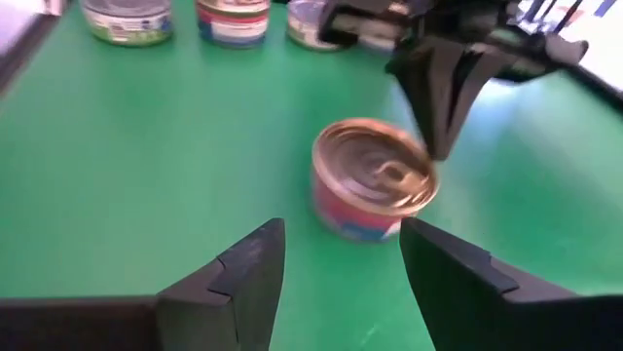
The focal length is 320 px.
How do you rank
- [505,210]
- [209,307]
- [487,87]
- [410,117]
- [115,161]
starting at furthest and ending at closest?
[487,87] → [410,117] → [505,210] → [115,161] → [209,307]

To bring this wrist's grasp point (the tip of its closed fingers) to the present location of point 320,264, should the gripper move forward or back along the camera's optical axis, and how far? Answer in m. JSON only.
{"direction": "forward", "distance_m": 0.091}

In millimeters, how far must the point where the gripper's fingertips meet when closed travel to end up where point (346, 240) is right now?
110

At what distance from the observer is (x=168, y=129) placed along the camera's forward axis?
0.840 feet

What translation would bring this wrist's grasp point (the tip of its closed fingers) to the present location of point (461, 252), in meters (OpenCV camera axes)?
(0.025, 0.000, -0.032)

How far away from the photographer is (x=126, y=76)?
292mm

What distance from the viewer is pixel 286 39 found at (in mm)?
410

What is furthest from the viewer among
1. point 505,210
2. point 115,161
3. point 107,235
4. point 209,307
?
point 505,210

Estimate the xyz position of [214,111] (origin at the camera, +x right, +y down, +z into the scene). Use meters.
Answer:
(-0.092, -0.057, 0.282)

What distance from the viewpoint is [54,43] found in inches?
12.02

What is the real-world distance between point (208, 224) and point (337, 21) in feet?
0.503

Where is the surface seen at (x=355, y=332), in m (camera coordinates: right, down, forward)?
(0.021, 0.088, 0.175)

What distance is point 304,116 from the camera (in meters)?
0.303

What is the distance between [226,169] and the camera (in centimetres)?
23.9

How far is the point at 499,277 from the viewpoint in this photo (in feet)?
0.210

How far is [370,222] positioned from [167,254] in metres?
0.122

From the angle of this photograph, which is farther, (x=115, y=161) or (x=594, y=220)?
(x=594, y=220)

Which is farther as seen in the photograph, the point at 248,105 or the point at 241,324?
the point at 248,105

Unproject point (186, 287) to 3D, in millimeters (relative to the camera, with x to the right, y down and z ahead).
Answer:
(-25, 22, 61)

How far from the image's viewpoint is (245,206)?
0.219 m

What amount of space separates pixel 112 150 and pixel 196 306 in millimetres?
232

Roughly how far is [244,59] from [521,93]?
37.3cm

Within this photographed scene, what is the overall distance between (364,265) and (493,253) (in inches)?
4.05

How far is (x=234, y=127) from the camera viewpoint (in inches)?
10.73

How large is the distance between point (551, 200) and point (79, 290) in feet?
1.193

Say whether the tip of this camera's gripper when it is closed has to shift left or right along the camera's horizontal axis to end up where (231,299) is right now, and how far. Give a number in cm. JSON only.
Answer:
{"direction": "left", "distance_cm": 2.6}
